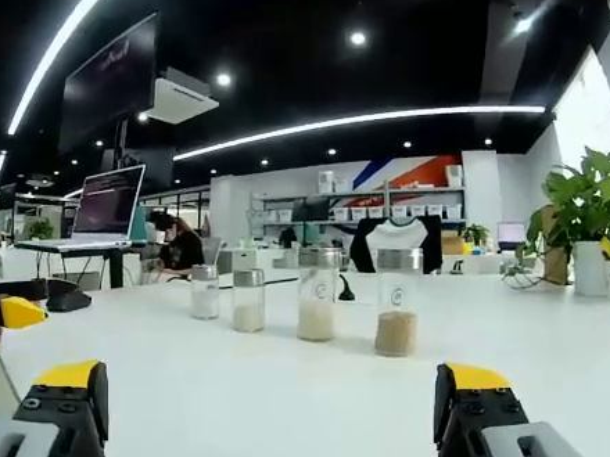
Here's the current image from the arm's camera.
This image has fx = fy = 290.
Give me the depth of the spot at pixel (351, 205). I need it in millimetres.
about 5398 millimetres
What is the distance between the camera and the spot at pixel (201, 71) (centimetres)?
about 307.3 centimetres
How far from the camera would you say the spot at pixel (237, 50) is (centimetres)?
about 277.4 centimetres
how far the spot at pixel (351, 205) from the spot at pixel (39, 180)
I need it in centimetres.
about 641.9 centimetres
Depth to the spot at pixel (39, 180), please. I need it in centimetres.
about 412.5 centimetres
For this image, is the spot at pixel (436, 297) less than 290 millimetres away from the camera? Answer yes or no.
no
